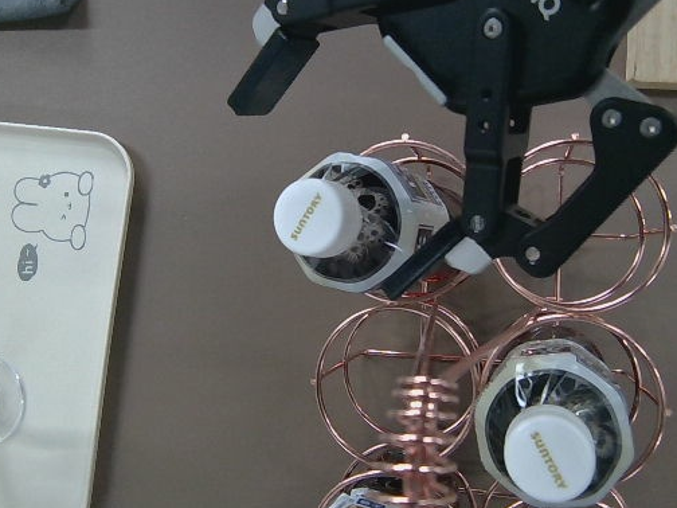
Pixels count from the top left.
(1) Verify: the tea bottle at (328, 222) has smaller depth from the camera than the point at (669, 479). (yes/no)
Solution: Yes
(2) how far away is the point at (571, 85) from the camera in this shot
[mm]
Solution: 165
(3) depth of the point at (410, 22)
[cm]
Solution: 18.1
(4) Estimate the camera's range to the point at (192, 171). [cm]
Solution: 46.6
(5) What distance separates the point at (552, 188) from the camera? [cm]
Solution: 43.2
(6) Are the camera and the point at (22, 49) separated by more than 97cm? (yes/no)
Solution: No
